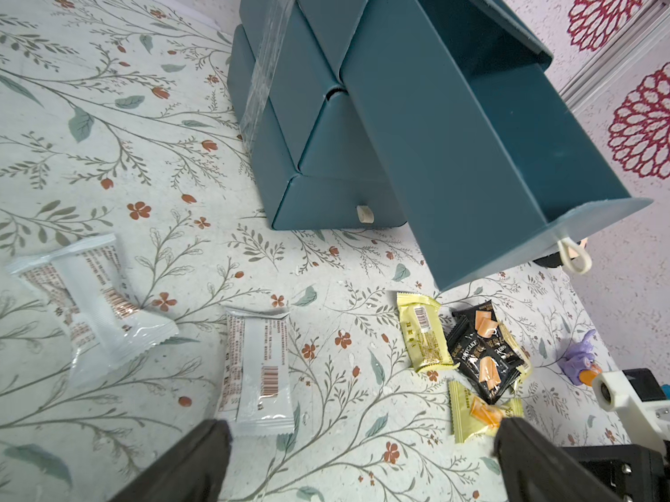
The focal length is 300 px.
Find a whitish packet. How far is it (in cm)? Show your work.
Location: (75, 275)
Edges: (64, 247), (127, 362)
Size in the image = sqrt((127 - 64)^2 + (362 - 247)^2) = 131 px
True size ≈ 8.3 cm
Depth = focal length * true size / size in the image = 300 * 8.3 / 131 = 19.0 cm
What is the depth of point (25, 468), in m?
0.146
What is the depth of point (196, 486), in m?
0.073
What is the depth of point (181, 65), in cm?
34.8
